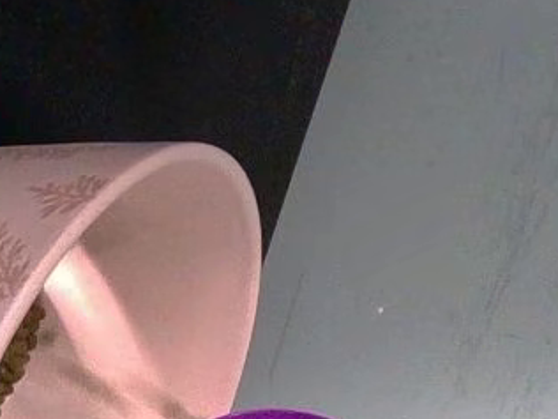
| estimated 3D distance, pixel x=373, y=27 to pixel x=43, y=271 | 72.2 cm. |
| pixel x=43, y=271 vs pixel x=500, y=292 farther | Pixel x=500, y=292. |
| further back: pixel x=373, y=27 or pixel x=4, y=335 | Pixel x=373, y=27. |
| pixel x=94, y=55 camera range | 23.5 cm. |
| depth at pixel x=389, y=69 | 77.2 cm. |
